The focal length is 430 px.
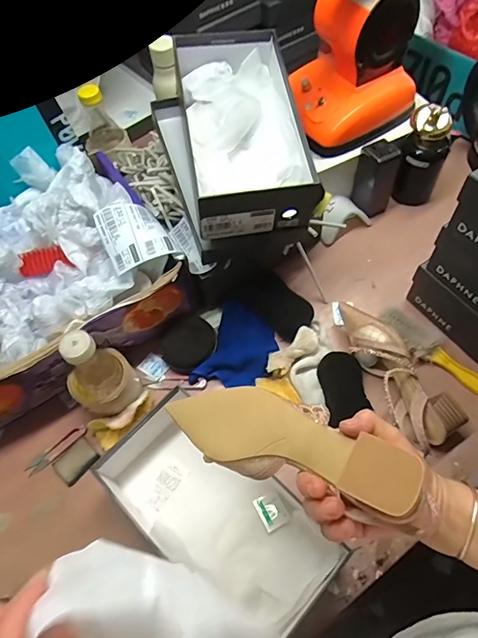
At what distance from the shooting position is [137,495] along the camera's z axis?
60.4cm

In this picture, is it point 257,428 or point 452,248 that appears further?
point 452,248

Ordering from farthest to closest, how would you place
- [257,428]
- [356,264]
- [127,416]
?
[356,264]
[127,416]
[257,428]

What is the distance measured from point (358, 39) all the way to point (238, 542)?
0.74 metres

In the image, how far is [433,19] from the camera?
897mm

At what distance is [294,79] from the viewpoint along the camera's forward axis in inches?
28.80

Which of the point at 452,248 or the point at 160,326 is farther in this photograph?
the point at 160,326

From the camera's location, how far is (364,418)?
0.36 meters

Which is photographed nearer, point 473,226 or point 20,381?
point 473,226

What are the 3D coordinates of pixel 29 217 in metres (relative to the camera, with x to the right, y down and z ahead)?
(-0.303, -0.147, 0.620)

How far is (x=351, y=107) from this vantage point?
28.20 inches

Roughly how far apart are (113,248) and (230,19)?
59.9 cm

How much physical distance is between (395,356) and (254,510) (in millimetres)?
290

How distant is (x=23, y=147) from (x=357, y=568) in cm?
74.9

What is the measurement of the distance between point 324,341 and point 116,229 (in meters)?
0.36

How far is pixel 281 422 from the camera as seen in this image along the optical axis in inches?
14.81

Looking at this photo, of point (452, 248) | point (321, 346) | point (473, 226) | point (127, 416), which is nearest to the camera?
point (473, 226)

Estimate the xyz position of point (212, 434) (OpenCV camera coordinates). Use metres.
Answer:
(-0.024, 0.105, 0.392)

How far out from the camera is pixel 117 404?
2.065 feet

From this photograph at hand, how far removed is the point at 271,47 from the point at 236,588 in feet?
2.49

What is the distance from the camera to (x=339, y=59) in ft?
2.31

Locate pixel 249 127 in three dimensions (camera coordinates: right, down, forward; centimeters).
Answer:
(1.4, -27.2, 60.9)

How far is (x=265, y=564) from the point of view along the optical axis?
53.7cm
